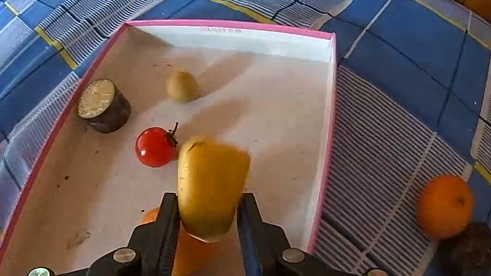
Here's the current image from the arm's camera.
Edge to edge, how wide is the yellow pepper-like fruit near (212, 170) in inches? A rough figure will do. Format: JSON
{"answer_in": 1}

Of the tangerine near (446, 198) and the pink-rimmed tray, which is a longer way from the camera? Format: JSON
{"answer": "pink-rimmed tray"}

